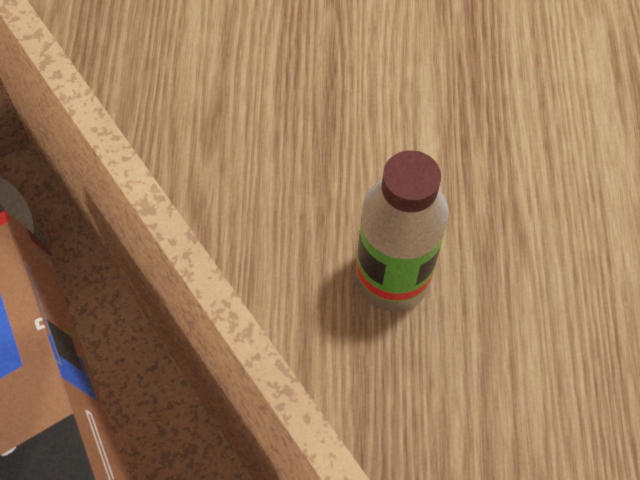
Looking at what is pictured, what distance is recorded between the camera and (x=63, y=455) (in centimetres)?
39.4

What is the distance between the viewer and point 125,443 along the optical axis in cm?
55.6

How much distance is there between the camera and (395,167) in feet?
1.643

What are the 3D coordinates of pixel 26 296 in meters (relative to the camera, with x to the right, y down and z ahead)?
(-0.133, 0.026, 0.438)

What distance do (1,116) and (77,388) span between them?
25.3 cm

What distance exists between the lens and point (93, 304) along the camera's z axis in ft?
1.952

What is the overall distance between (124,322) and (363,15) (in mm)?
286

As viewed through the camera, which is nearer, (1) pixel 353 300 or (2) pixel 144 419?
(2) pixel 144 419

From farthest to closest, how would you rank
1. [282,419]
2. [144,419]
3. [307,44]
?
1. [307,44]
2. [144,419]
3. [282,419]

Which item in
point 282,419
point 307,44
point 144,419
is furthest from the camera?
point 307,44

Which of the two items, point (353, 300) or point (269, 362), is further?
point (353, 300)

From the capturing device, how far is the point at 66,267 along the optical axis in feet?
1.989

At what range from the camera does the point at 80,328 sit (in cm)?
58.8

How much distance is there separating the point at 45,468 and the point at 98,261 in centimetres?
23.0

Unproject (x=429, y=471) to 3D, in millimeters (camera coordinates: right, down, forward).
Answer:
(63, 132, 554)

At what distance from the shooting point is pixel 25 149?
0.645m

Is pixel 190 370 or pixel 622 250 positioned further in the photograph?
pixel 622 250

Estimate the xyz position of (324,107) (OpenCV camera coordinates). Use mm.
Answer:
(3, -91, 668)

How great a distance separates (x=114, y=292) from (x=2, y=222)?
14.4 centimetres

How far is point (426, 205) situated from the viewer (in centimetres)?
50.1

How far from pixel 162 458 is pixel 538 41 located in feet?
1.284

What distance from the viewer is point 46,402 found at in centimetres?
40.9

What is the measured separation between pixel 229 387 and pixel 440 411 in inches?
7.55
